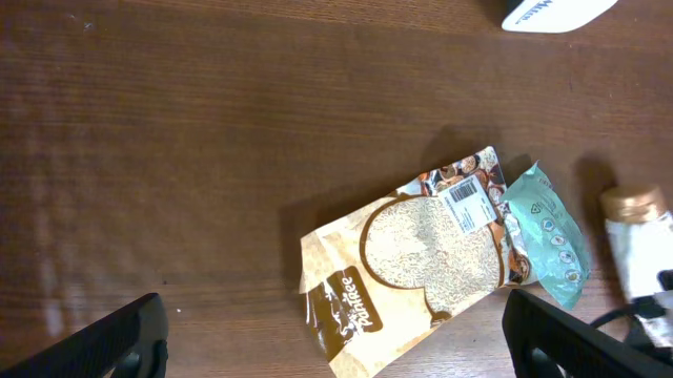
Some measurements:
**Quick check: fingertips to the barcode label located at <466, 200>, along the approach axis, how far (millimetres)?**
224 mm

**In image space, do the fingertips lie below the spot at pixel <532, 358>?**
No

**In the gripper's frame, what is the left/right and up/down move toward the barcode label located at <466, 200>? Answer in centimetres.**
Right: 12.6 cm, down: 8.3 cm

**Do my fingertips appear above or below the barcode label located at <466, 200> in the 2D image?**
Below

